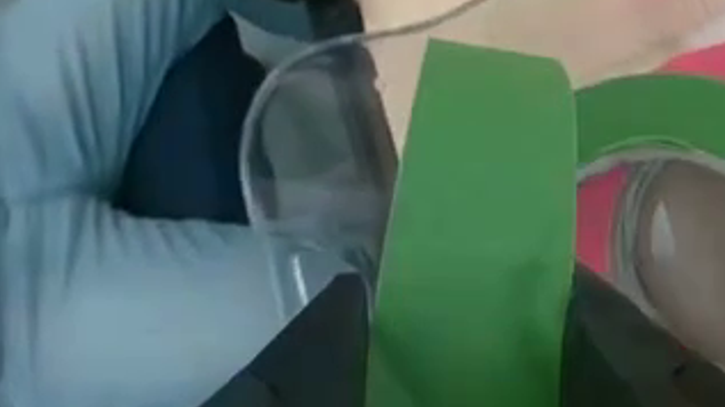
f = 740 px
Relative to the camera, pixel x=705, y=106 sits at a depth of 0.18m.
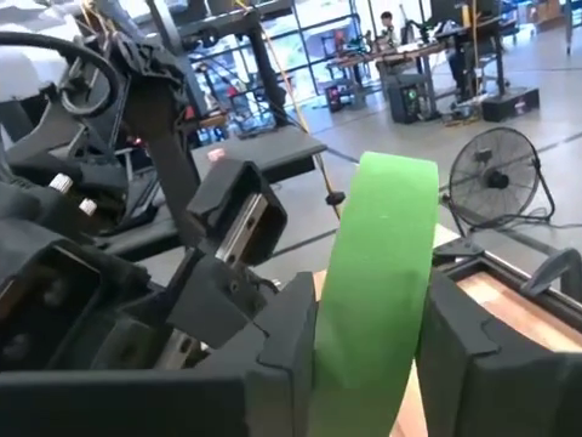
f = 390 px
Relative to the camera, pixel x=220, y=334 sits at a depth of 0.15m.
